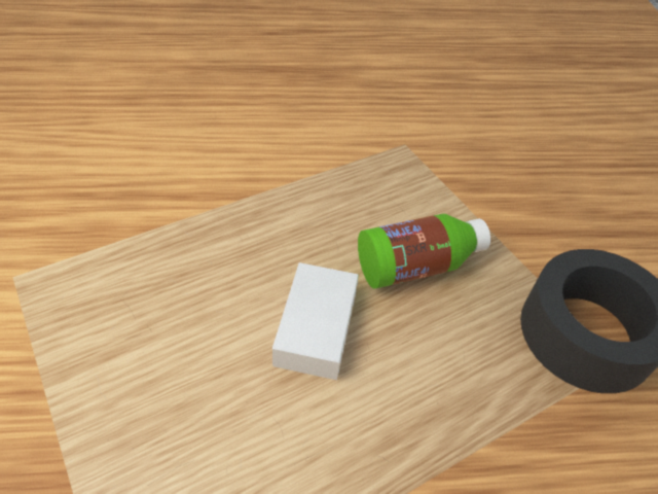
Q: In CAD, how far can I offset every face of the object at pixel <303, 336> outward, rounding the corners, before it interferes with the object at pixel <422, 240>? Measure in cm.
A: 1.5
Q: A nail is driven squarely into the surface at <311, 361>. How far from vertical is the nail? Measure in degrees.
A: 89
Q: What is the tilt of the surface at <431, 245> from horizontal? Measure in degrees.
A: 36
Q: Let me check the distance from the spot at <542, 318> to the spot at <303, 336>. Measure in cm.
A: 19.4
